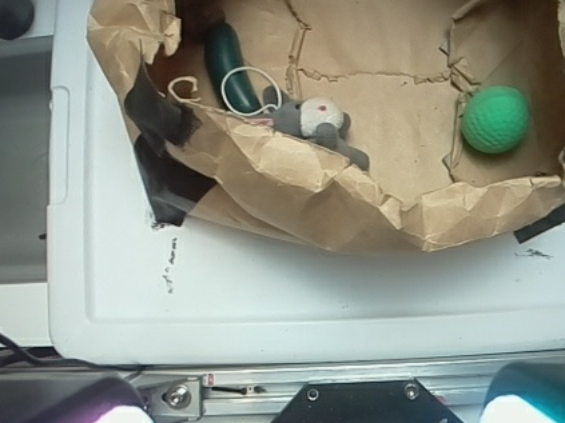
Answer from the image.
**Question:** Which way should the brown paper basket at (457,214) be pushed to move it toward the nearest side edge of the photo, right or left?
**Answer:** right

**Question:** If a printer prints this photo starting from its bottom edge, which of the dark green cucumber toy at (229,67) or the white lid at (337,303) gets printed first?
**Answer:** the white lid

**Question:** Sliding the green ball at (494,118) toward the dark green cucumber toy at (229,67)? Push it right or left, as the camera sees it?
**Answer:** left

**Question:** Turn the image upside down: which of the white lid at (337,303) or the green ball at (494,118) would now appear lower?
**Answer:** the green ball

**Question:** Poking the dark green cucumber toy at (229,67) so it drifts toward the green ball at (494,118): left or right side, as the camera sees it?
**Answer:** left

